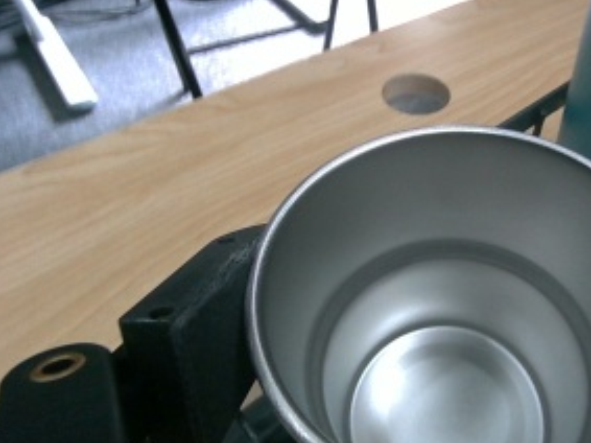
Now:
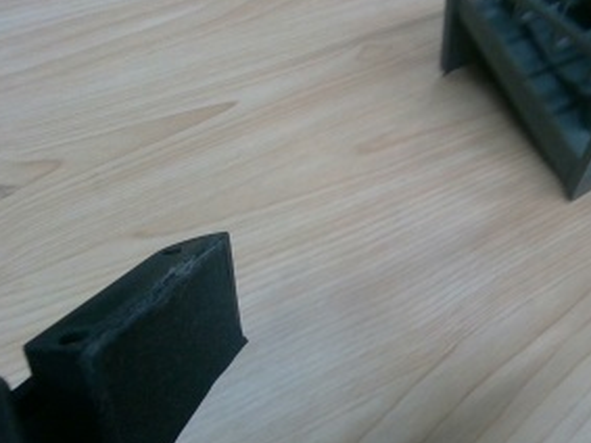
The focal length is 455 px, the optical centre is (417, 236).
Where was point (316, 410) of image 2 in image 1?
out of view
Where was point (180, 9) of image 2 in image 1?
out of view
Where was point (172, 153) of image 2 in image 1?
out of view
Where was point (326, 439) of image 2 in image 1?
out of view
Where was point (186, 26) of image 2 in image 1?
out of view
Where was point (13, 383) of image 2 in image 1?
out of view
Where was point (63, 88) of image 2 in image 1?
out of view
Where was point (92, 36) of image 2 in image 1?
out of view
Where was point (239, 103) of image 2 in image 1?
out of view
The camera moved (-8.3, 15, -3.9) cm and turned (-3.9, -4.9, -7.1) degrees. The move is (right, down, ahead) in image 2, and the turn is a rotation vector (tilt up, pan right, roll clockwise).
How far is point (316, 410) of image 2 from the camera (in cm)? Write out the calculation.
Match in image 1: out of view, so can't triangulate
Depth ≈ 13.6 cm
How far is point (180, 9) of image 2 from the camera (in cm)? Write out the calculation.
Match in image 1: out of view, so can't triangulate
Depth ≈ 24.1 cm
